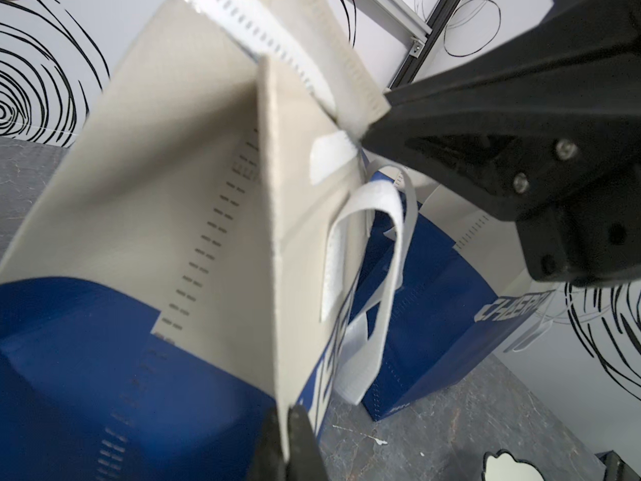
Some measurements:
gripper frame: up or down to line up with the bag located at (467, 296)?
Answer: down
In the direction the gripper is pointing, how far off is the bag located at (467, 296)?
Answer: roughly 19.5 centimetres
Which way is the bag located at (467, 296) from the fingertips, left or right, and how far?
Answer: right by 17.3 centimetres
